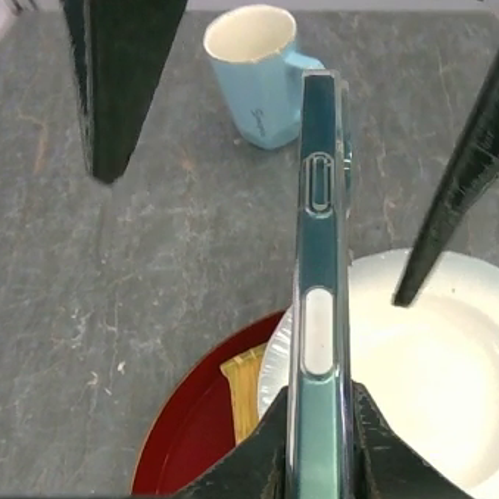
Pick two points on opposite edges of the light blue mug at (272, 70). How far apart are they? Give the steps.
Real size ≈ 8.5 cm
Opposite edges: (223, 92), (308, 56)
Size in pixels = √((308 - 223)² + (92 - 56)²) = 92 px
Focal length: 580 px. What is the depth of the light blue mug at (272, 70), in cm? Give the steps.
Distance = focal length × real size / size in pixels = 580 × 8.5 / 92 = 53.6 cm
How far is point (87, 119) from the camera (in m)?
0.15
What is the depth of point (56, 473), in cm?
43.5
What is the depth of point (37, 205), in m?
0.58
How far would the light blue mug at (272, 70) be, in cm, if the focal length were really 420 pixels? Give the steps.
Distance = focal length × real size / size in pixels = 420 × 8.5 / 92 = 38.8 cm
